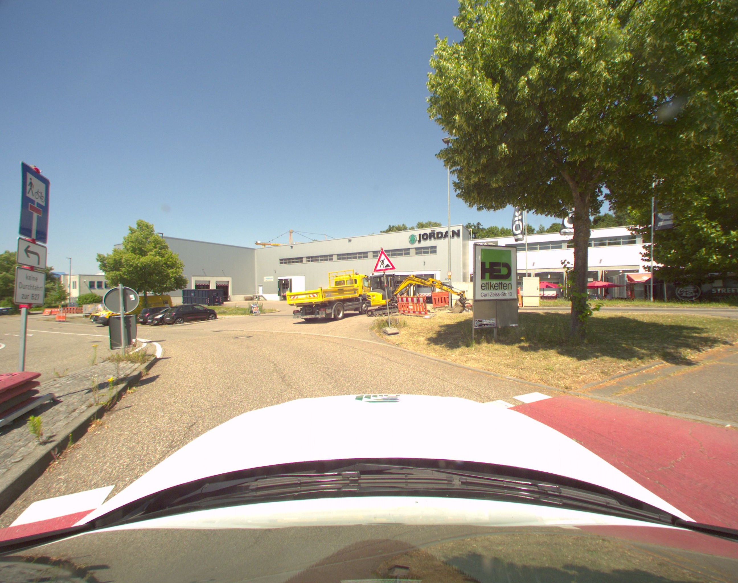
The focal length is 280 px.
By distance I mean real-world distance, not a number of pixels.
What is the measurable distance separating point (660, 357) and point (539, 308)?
8.69m

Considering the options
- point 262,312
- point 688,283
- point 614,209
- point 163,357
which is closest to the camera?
point 163,357

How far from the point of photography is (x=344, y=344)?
8.64 m

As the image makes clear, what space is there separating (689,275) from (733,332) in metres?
11.6

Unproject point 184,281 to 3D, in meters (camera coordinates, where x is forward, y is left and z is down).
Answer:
(27.05, 18.60, -0.86)

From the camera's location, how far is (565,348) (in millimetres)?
6065

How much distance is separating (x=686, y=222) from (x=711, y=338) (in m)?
9.76

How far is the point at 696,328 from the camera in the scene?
24.3ft

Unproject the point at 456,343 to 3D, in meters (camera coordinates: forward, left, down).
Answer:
(7.15, -2.13, 1.37)

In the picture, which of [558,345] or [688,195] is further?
[688,195]

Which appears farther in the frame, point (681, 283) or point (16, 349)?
point (681, 283)

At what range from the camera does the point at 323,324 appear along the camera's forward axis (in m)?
14.4

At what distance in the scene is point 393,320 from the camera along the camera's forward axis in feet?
34.4

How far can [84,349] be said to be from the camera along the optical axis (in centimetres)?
951

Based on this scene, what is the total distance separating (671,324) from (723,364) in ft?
13.5

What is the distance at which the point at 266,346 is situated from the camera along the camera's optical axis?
8.66m

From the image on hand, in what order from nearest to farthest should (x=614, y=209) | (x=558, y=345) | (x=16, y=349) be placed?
(x=558, y=345) → (x=614, y=209) → (x=16, y=349)

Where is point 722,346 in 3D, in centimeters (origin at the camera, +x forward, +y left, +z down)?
(593, -748, 119)

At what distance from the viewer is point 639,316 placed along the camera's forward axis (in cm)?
982

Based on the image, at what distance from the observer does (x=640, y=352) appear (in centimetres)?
550

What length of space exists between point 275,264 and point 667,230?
56.4 m

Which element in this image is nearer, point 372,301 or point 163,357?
point 163,357

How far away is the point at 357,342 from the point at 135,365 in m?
5.41
